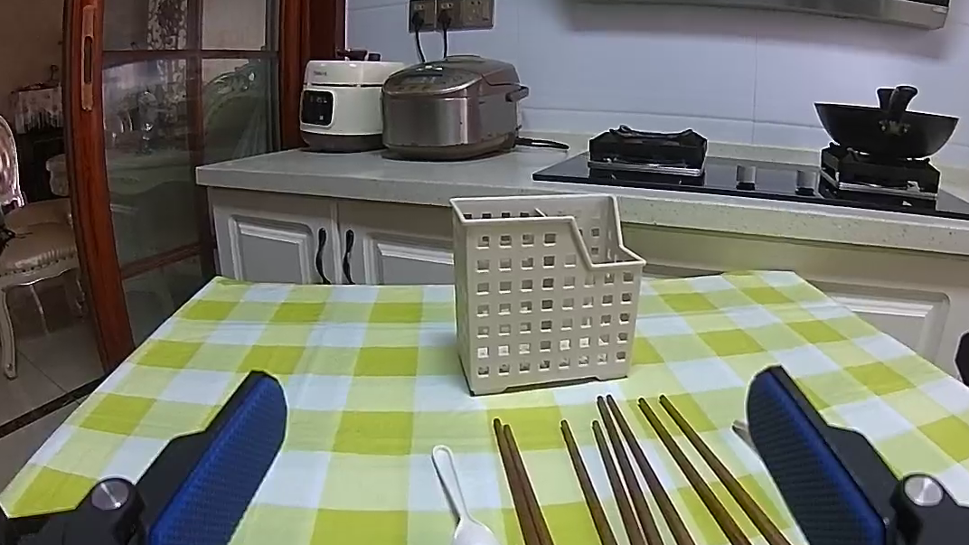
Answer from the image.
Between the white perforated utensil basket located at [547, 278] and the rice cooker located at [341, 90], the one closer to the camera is the white perforated utensil basket.
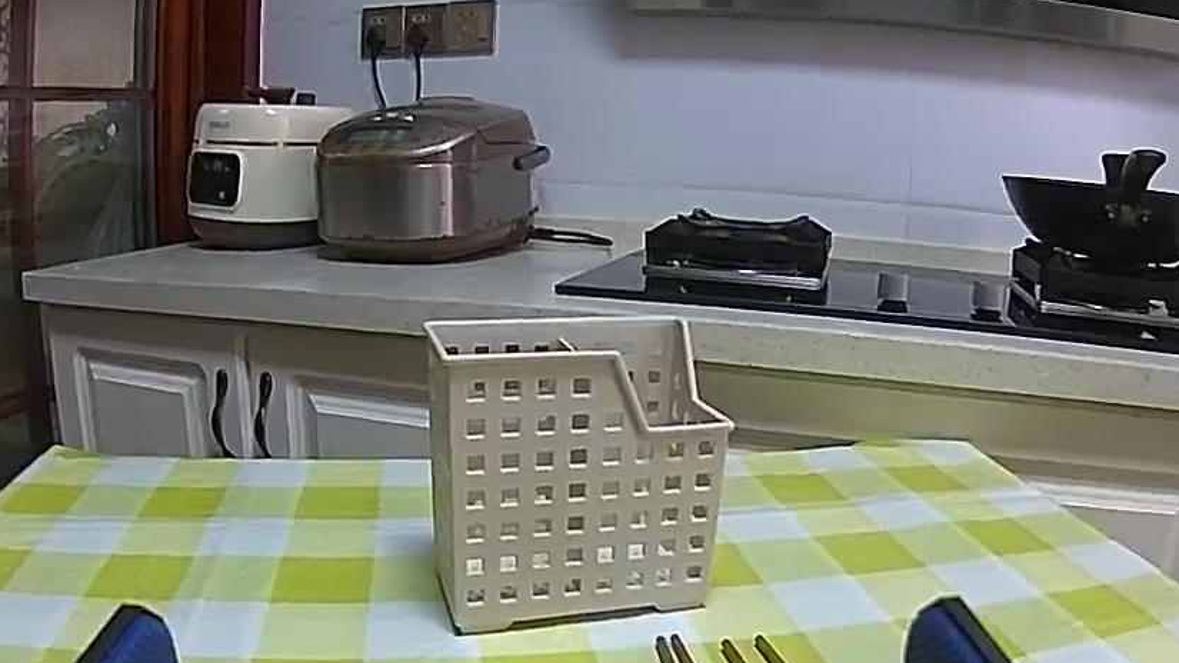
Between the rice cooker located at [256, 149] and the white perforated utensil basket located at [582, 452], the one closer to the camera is the white perforated utensil basket.
